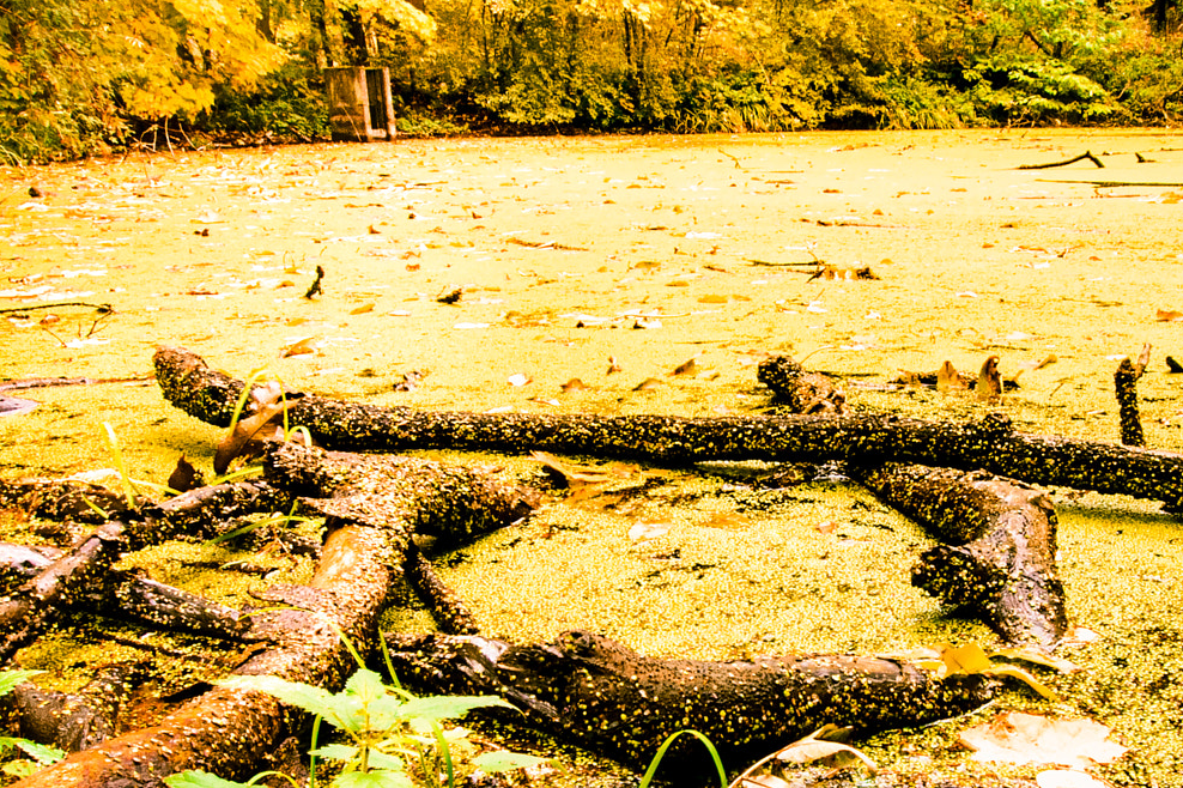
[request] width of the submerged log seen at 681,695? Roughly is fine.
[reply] 86 millimeters.
